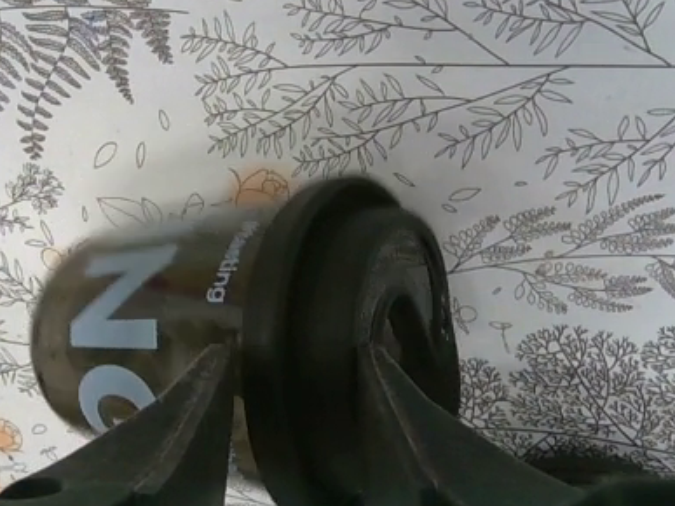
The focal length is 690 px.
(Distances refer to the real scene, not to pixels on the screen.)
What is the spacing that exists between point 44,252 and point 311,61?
0.408 feet

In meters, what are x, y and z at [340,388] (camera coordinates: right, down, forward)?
(0.001, 0.029, 0.144)

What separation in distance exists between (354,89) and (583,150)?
2.61 inches

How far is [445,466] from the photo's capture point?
0.267ft

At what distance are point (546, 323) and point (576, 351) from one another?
0.52 inches

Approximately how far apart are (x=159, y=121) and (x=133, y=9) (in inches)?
1.34

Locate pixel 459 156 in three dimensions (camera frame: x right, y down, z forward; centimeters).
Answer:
(3.5, -2.8, 20.2)

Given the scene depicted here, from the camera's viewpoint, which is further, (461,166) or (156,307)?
(461,166)

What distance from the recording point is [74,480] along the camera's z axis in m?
0.073

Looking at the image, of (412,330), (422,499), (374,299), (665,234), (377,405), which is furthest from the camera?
(665,234)

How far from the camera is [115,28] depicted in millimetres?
210

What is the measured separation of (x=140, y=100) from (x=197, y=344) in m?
0.097

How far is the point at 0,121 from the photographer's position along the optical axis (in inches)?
9.11

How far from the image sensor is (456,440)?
0.091 m

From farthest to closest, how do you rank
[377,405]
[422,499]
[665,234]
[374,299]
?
1. [665,234]
2. [374,299]
3. [377,405]
4. [422,499]

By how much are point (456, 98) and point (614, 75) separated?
0.041 meters

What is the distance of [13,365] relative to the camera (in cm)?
27.4

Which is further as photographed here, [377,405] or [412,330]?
[412,330]

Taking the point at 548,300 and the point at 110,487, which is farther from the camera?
the point at 548,300

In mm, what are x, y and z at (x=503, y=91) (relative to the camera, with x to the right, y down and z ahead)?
(46, -44, 193)

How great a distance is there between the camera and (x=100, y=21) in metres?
0.210

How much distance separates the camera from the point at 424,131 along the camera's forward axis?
201mm

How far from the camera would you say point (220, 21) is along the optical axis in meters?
0.202
